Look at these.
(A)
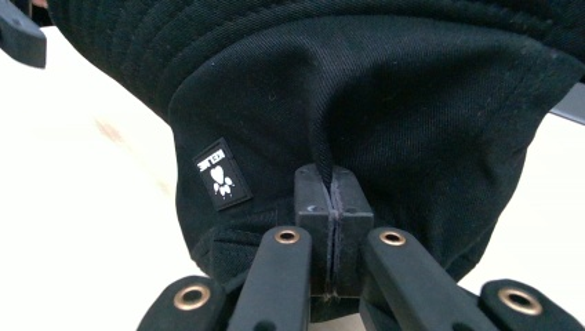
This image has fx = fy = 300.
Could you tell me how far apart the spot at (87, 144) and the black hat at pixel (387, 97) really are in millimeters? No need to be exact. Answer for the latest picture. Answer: 300 millimetres
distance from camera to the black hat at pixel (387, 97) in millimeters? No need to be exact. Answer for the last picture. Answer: 88 millimetres
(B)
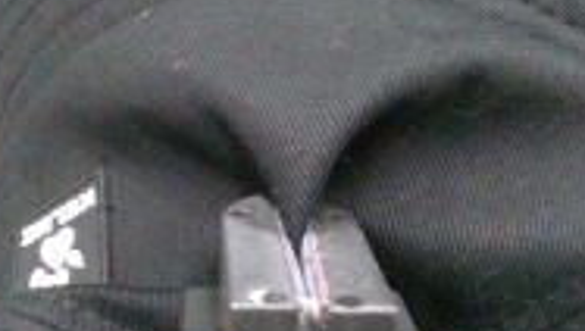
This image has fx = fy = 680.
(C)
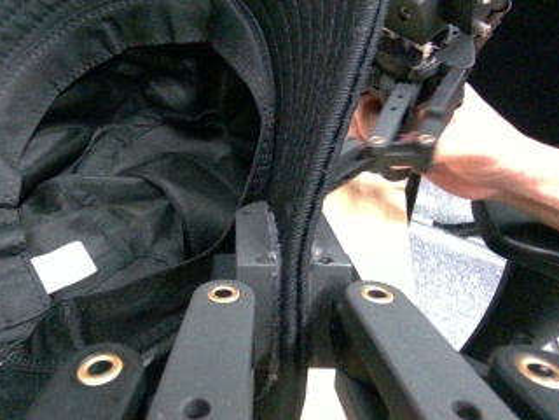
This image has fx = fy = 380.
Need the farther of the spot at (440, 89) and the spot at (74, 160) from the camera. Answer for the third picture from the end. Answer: the spot at (74, 160)
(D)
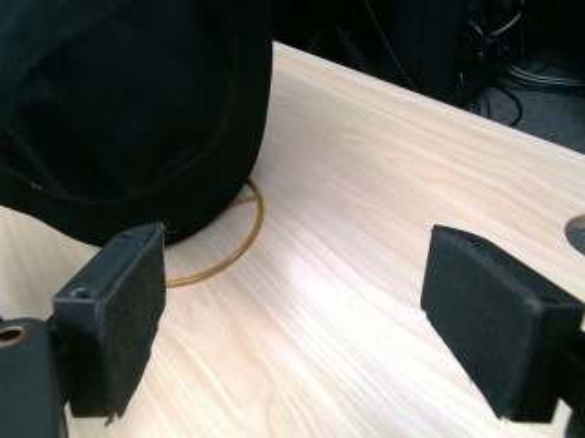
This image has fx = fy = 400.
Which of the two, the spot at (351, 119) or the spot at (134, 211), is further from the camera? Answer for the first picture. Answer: the spot at (134, 211)
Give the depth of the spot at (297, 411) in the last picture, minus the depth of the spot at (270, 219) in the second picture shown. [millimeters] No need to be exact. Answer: 163 millimetres
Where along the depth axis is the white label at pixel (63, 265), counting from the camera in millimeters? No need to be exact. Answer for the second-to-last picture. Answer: 199 millimetres
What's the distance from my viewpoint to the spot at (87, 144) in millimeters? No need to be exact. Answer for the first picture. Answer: 286 millimetres
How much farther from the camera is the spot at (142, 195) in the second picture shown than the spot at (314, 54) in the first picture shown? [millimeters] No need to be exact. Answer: 33 millimetres
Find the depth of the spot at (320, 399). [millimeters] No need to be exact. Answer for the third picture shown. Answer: 197 millimetres
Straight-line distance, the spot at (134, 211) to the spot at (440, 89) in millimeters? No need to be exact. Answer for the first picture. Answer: 227 millimetres
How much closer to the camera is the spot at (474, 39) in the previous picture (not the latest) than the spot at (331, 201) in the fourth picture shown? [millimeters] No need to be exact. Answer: 164 millimetres
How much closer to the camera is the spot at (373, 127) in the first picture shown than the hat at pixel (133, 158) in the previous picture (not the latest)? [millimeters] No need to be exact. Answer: 152 millimetres
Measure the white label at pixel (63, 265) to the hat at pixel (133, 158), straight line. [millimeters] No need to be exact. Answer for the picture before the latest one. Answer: 83 millimetres
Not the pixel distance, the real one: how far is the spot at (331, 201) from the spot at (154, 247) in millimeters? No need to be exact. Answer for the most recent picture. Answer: 307 millimetres
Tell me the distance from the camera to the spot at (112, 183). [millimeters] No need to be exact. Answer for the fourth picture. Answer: 232 millimetres
